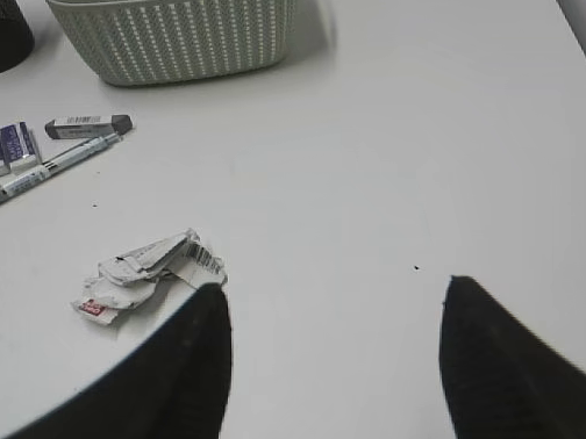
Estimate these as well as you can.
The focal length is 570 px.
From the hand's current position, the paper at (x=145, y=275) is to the left.
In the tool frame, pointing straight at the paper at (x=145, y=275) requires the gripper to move down.
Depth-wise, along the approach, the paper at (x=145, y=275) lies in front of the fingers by 21.2 cm.
